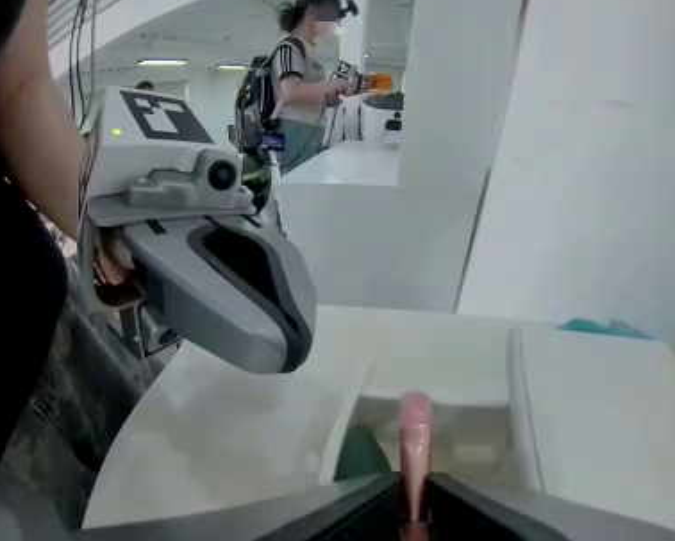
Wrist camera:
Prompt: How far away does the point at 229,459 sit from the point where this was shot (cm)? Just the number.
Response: 17

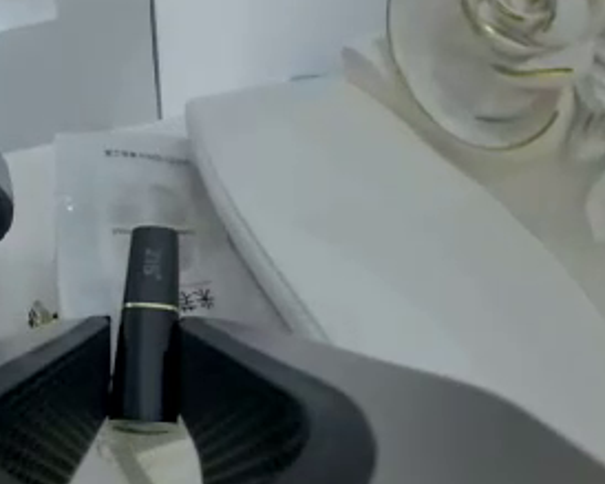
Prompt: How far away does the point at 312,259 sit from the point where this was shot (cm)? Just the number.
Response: 14

